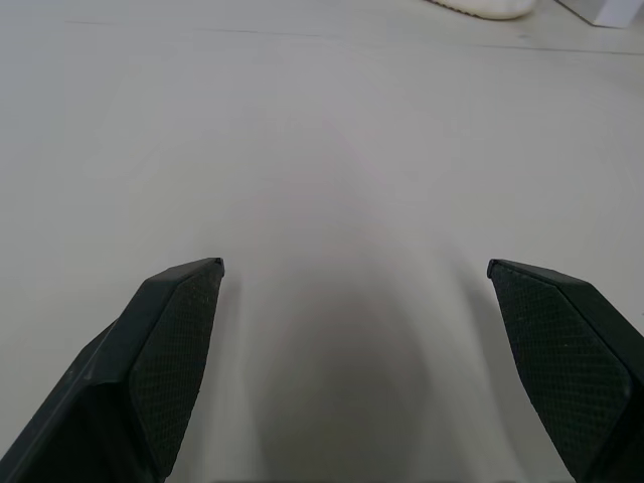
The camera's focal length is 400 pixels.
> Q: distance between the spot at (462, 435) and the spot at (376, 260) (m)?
0.058
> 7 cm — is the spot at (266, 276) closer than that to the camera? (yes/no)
no
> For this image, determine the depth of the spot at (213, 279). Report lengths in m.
0.092
